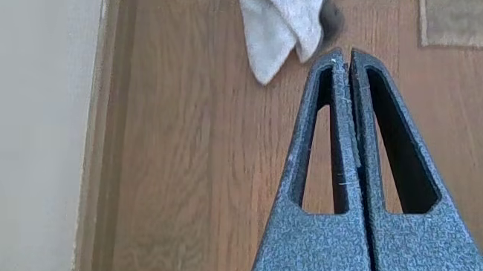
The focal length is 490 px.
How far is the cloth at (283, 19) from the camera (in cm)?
64.9
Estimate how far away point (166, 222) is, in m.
0.64
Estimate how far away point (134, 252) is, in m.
0.63
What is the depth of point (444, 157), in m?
0.65
